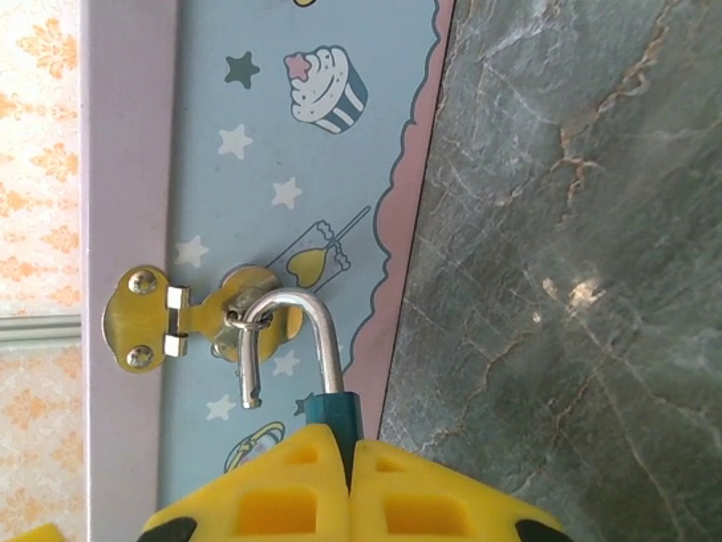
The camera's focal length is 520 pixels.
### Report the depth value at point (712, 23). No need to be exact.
7 centimetres

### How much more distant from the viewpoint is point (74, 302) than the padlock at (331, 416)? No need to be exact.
69 centimetres

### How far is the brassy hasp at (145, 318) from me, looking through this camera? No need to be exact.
11 centimetres

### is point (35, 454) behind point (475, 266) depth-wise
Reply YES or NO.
YES

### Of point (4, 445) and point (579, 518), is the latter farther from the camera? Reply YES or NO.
NO

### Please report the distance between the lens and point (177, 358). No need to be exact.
11 centimetres

